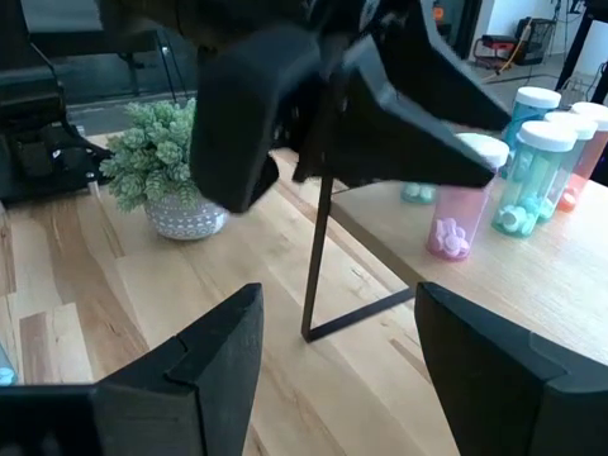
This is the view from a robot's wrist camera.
Input: If you had to point to where the pink bottle at x=460, y=202 is, would you point left or right of centre?
A) right
B) left
Output: A) right
Input: If an editor dragged the two together until they overlapped, respecting occlusion by depth, which of the pink bottle at x=460, y=202 or the plant would get covered?
A) the plant
B) the pink bottle
Output: A) the plant
Input: If you push the pink bottle at x=460, y=202 toward the centre of the photo, on which side of it are you, left or right?
A) left
B) right
Output: B) right
Input: If the arm drove the camera straight at either of the plant or the pink bottle at x=460, y=202 at the same speed, which would leave less time to stop before impact?
A) the plant
B) the pink bottle
Output: B) the pink bottle
Input: Sweeping your eyes across from the right edge, would the plant be seen after or before the midpoint?
A) after
B) before
Output: A) after
Input: Should someone push the plant rightward, as the camera sees it, to bring it within the gripper's reach?
A) yes
B) no
Output: A) yes
